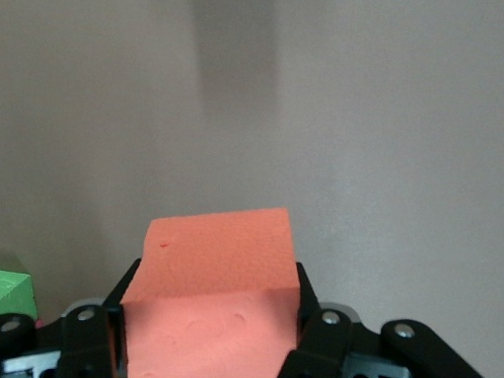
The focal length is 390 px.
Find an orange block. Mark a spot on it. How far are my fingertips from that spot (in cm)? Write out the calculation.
Where the fingertips would meet: at (218, 292), depth ≈ 16.4 cm
Orange block: at (210, 302), depth ≈ 12.2 cm
Forward = object depth - fingertip depth = 12.2 - 16.4 = -4.2 cm
Right of the fingertips ≈ 0.0 cm
Down from the fingertips ≈ -1.3 cm
Total distance = √(forward² + right² + down²) = √((-4.2)² + 0.0² + (-1.3)²) = 4.4 cm
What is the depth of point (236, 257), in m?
0.141
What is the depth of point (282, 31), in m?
0.313
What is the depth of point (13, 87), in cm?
36.5
